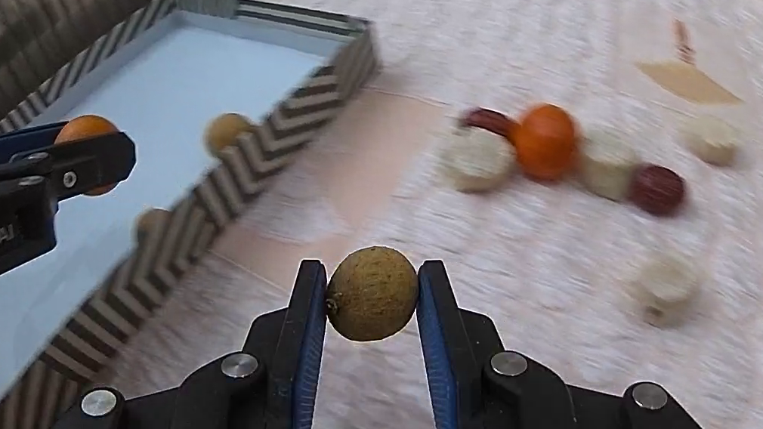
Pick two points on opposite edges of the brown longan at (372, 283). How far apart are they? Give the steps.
Physical size ≈ 2.4 cm
Edges: (372, 246), (372, 341)
Apparent size = 341 - 246 = 95 px
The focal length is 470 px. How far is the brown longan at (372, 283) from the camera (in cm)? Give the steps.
Depth = focal length · physical size / apparent size = 470 · 2.4 / 95 = 11.9 cm
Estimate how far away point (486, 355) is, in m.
0.08
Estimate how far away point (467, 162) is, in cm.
20.7
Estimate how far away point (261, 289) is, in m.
0.20
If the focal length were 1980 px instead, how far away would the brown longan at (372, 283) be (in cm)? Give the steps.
Depth = focal length · physical size / apparent size = 1980 · 2.4 / 95 = 50.0 cm
